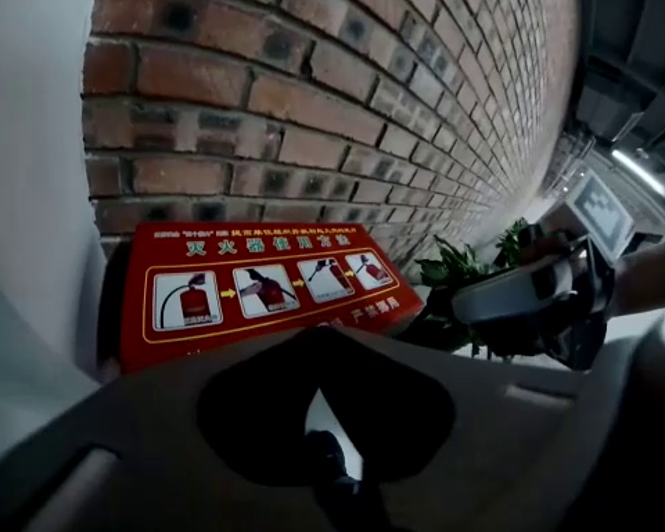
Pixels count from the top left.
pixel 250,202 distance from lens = 0.29 meters
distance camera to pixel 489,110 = 0.46 meters
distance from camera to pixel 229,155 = 0.22 meters
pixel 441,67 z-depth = 0.27 meters
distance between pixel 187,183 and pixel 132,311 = 0.16 meters
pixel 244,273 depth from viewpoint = 0.22 meters
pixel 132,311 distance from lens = 0.14 meters
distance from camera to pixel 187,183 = 0.21 meters
